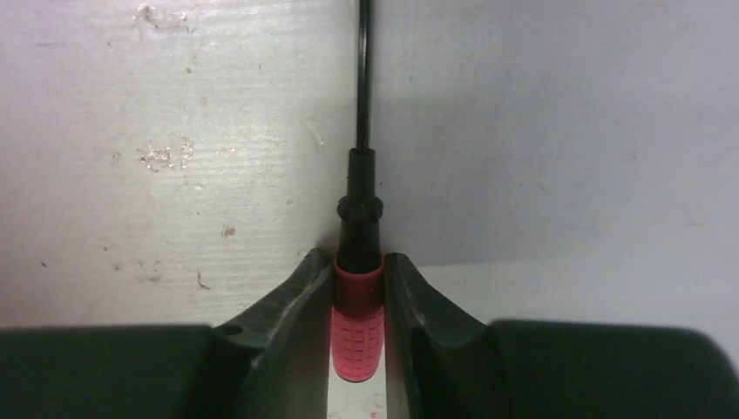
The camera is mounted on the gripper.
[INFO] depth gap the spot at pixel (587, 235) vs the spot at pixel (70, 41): 0.041 meters
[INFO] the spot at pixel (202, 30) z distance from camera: 0.105 meters
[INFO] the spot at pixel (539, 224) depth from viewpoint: 0.143 meters
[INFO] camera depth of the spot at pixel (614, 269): 0.156 meters
